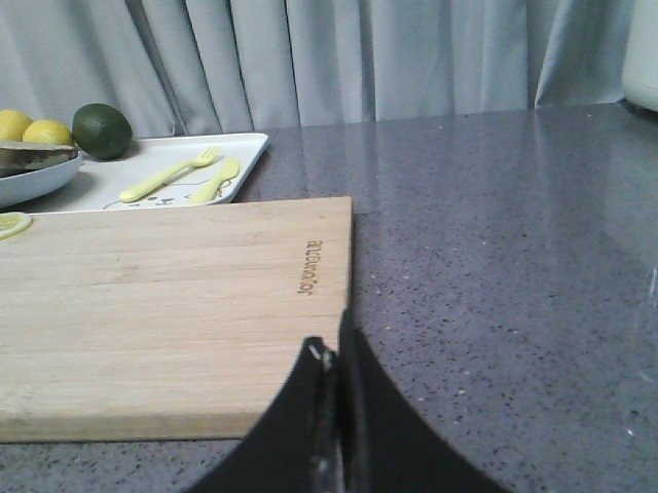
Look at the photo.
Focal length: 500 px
<question>farther from camera: the dark green lime near column 101, row 129 or the cutting board near column 176, row 309? Answer in a sentence.</question>
<answer>Between the dark green lime near column 101, row 129 and the cutting board near column 176, row 309, the object deeper in the scene is the dark green lime.</answer>
<question>Which is at less depth: the spot at column 592, row 233 or the yellow fork near column 172, row 173? Answer in a sentence.</question>
<answer>Of the spot at column 592, row 233 and the yellow fork near column 172, row 173, the lower depth value goes to the spot at column 592, row 233.</answer>
<question>Check whether the distance from the camera to the yellow spoon near column 218, row 180 is below 100 cm. (yes/no)</question>
<answer>Yes</answer>
<question>Determine the distance from the yellow spoon near column 218, row 180 to the cutting board near column 176, row 309. Answer in a sentence.</question>
<answer>The segment joining the yellow spoon near column 218, row 180 and the cutting board near column 176, row 309 has a length of 26.8 cm.</answer>
<question>How far apart, point to point, are the tray near column 196, row 165 and the dark green lime near column 101, row 129? Reply in plain English.</question>
<answer>Straight-line distance, the tray near column 196, row 165 to the dark green lime near column 101, row 129: 14.3 cm.</answer>
<question>Check which of the spot at column 30, row 407 and the tray near column 196, row 165 is farther from the camera. Answer in a sentence.</question>
<answer>Of the spot at column 30, row 407 and the tray near column 196, row 165, the camera is farther from the tray near column 196, row 165.</answer>
